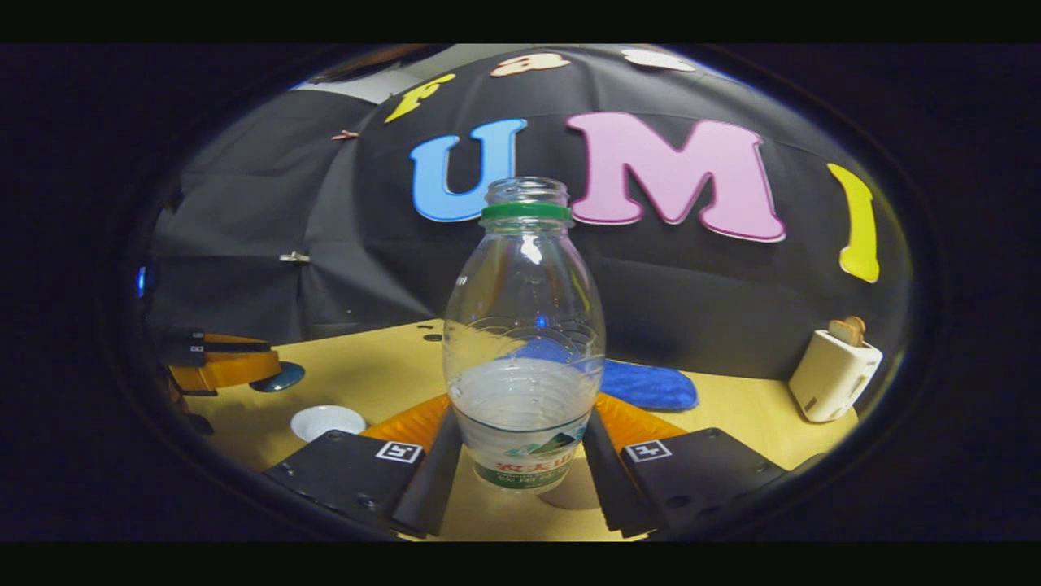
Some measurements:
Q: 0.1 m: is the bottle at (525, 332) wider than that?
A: no
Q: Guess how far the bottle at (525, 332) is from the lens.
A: Roughly 90 mm.
